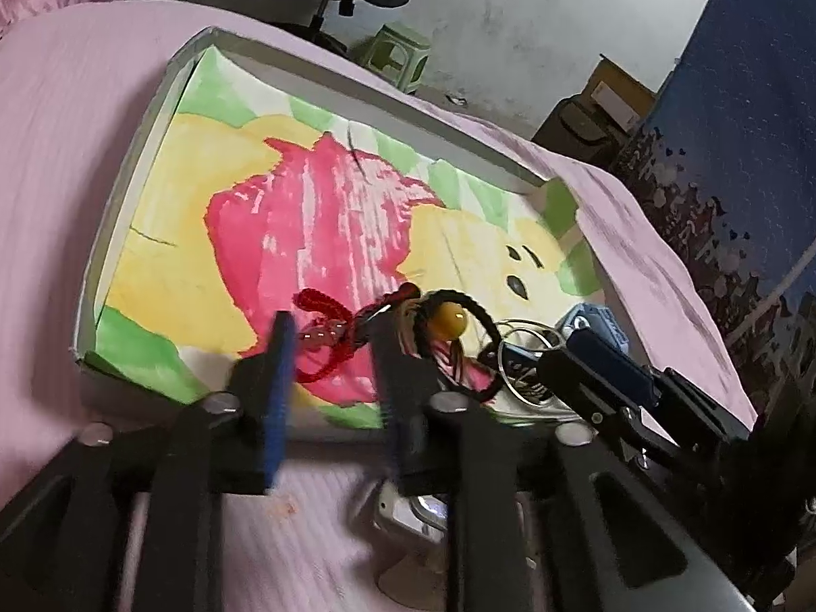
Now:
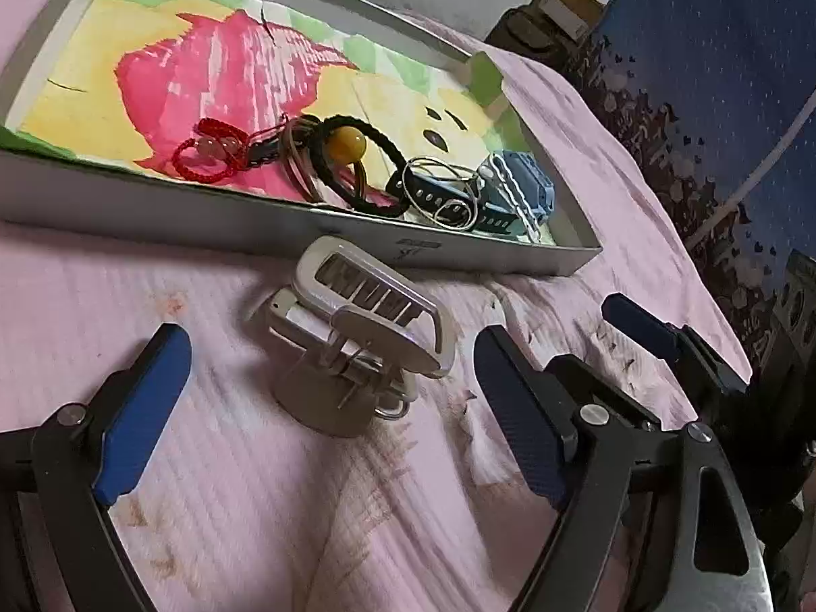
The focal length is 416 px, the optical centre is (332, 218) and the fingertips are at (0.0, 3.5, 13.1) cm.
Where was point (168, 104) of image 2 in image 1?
[265, 267]
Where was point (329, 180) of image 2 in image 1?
[430, 359]
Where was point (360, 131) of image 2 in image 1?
[461, 306]
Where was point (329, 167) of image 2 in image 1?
[430, 345]
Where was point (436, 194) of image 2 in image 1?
[525, 364]
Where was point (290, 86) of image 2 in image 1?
[384, 237]
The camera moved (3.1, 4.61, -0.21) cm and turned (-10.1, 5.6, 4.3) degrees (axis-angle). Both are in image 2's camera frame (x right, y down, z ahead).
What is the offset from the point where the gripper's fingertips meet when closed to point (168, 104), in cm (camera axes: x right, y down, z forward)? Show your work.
In image 1: (265, 267)
Lens distortion: too large to triangulate
Depth ≈ 18.0 cm
Right of the camera ≈ -7.7 cm
Down from the camera ≈ -5.3 cm
From the fingertips = (right, down, depth) - fingertips = (-7.7, -5.3, 18.0) - (0.0, 3.5, 13.1) = (-7.7, -8.8, 4.9) cm
If I closed now, would that point be between the fingertips? no
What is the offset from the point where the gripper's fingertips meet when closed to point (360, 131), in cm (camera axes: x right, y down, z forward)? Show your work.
In image 1: (461, 306)
Lens distortion: small
Corrected for the turn = (461, 306) rotated by (10.1, -5.6, -4.3) degrees = (419, 222)
Shift in y = 222 - 131 = 91 px
Pixels from centre = 222 - 218 = 4 px
Depth = (focal length × move down - pixels from centre × move ahead) / shift = (416 × 4.61 - 4 × (-0.21)) / 91 = (1917.76 - (-0.84)) / 91 = 1918.6 / 91 = 21.1 cm
Right of the camera = (x - centre x) × depth / focal length = (360 - 332) × 21.1 / 416 = 1.4 cm
Down from the camera = (y - centre y) × depth / focal length = (131 - 218) × 21.1 / 416 = -4.4 cm
From the fingertips = (right, down, depth) - fingertips = (1.4, -4.4, 21.1) - (0.0, 3.5, 13.1) = (1.4, -7.9, 8.0) cm
If I closed now, would that point be between the fingertips? no
